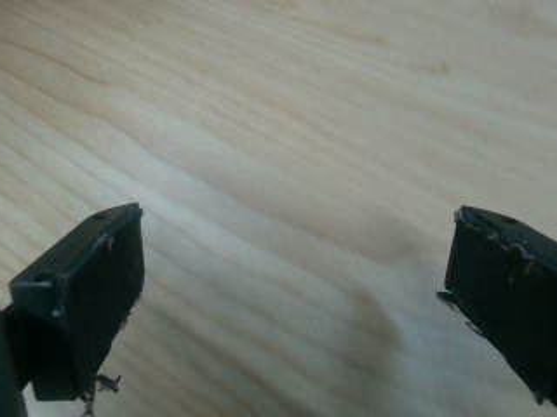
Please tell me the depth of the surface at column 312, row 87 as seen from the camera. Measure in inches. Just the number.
6.2
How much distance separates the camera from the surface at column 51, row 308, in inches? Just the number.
2.3
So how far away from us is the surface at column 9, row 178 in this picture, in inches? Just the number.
4.7
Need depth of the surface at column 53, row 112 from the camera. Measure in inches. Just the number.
5.3
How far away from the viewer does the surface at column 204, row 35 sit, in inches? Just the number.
6.5
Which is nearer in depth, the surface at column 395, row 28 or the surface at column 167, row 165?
surface at column 167, row 165
